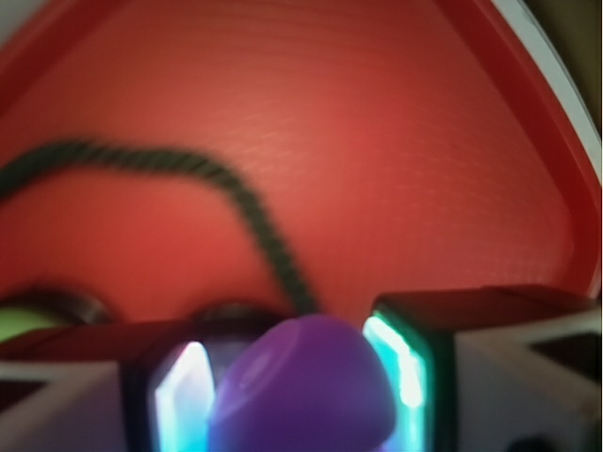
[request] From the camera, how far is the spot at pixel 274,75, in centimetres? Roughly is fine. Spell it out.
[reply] Fifteen centimetres.
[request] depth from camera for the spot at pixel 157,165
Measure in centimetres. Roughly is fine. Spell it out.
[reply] Fifteen centimetres.
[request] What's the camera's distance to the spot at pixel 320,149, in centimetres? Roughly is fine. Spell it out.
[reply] Sixteen centimetres.
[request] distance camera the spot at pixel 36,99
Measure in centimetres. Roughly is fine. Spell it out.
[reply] Fifteen centimetres.
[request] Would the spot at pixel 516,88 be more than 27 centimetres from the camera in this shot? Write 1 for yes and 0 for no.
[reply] 0
